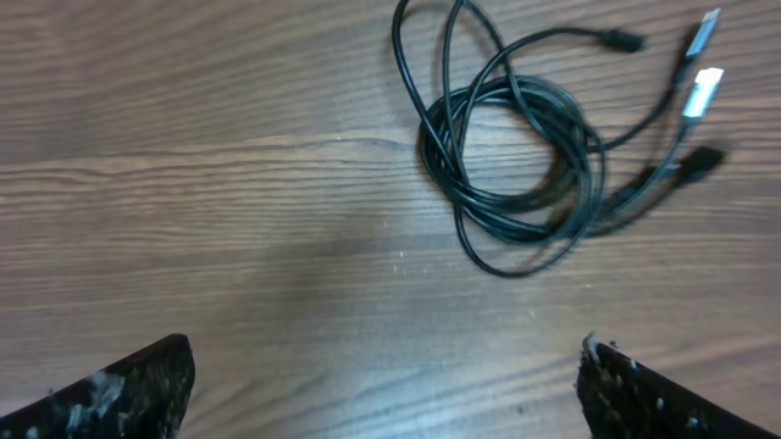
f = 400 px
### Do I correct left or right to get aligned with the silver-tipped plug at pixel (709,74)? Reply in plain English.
In the photo, the silver-tipped plug at pixel (709,74) is found to the right of the gripper.

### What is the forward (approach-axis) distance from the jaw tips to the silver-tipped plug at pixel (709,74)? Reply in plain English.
Depth-wise, along the approach, the silver-tipped plug at pixel (709,74) lies in front of the fingers by 7 in.

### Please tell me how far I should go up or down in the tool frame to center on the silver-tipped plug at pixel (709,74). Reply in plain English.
The up/down move of the end effector in its own frame that lines it up with the silver-tipped plug at pixel (709,74) is 2 in up.

